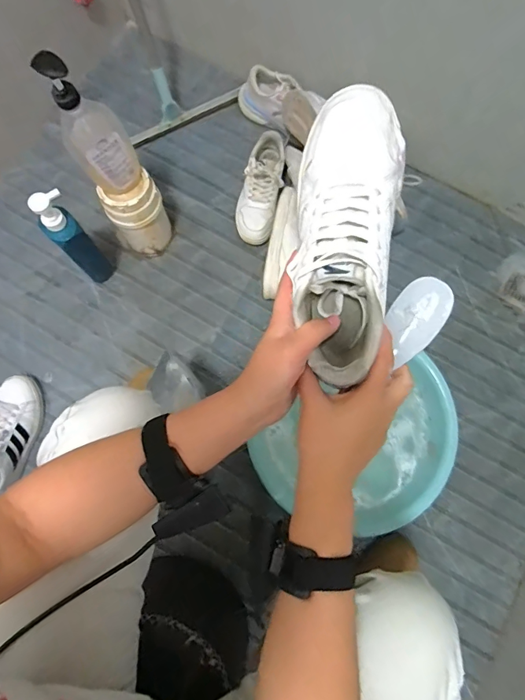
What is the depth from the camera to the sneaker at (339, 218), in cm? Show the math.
Edges: (363, 83), (323, 383)
Physical size across the view ≈ 26.3 cm
Apparent size = √((363 - 323)² + (383 - 83)²) = 303 px
Focal length ≈ 400 px
Distance = focal length · physical size / apparent size = 400 · 26.3 / 303 = 34.7 cm
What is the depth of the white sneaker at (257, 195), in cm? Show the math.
Edges: (274, 130), (248, 244)
Physical size across the view ≈ 26.6 cm
Apparent size = √((274 - 248)² + (244 - 130)²) = 117 px
Distance = focal length · physical size / apparent size = 400 · 26.6 / 117 = 90.9 cm
